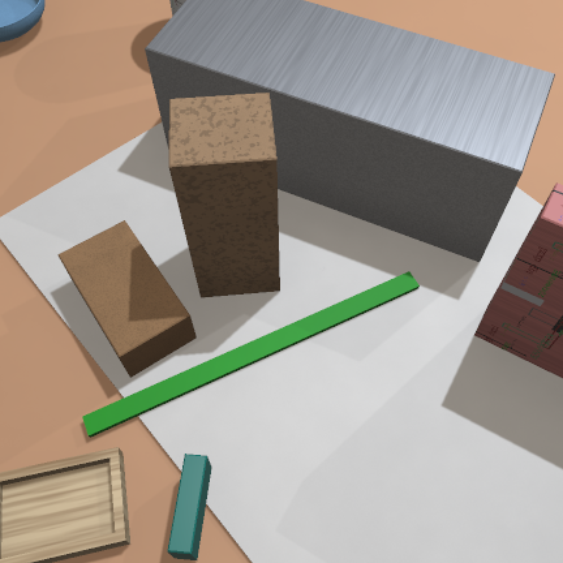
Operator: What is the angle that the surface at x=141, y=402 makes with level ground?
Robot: ~1 degree
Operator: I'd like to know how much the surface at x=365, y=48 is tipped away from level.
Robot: ~0 degrees
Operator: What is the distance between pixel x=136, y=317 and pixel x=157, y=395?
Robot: ~5.0 centimeters
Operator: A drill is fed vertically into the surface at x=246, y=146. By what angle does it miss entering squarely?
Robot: ~0 degrees
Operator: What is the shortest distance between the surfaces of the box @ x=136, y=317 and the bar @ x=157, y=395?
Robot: ~1.2 centimeters
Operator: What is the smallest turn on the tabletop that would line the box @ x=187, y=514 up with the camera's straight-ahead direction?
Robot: ~7 degrees
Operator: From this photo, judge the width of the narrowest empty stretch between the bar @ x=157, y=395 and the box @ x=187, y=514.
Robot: ~4.2 centimeters
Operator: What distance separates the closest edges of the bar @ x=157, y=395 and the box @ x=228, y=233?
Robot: ~2.7 centimeters
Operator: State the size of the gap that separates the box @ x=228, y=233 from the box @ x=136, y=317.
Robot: ~1.7 centimeters
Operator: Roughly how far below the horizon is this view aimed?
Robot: ~60 degrees
